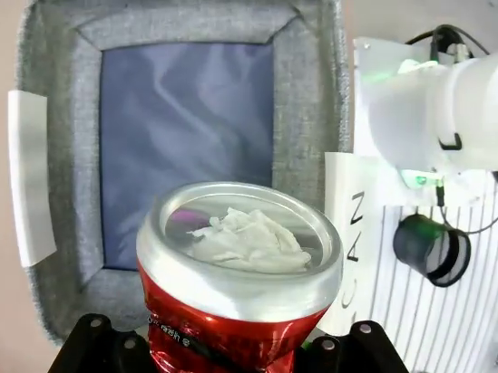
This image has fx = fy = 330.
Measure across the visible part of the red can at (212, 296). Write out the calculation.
Actual size ≈ 5.7 cm
Opposite edges: (145, 296), (334, 296)
Apparent size = 334 - 145 = 189 px
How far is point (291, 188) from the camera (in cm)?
27.4
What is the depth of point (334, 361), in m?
0.097
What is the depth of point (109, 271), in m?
0.306
